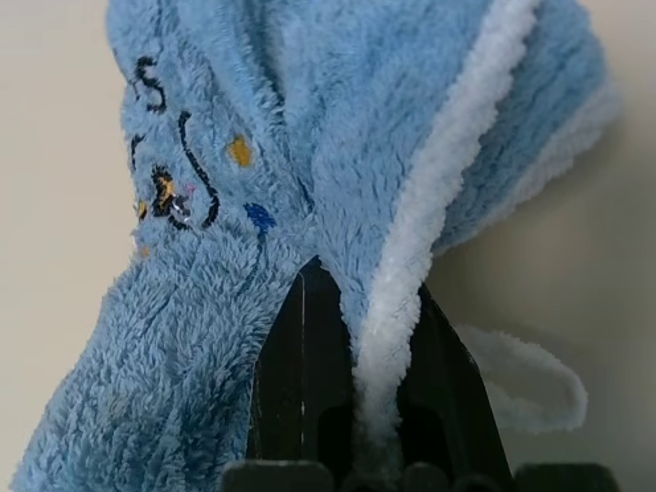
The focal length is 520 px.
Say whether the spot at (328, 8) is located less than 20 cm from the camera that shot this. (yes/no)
yes

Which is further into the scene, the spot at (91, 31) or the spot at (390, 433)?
the spot at (91, 31)

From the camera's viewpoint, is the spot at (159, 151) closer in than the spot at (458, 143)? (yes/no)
no

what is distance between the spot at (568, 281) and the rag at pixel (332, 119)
approx. 7.2 cm

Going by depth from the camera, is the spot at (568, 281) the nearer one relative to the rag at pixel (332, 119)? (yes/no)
no

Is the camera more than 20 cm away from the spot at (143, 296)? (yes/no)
no

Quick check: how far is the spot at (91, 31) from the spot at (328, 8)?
approx. 10.1 cm

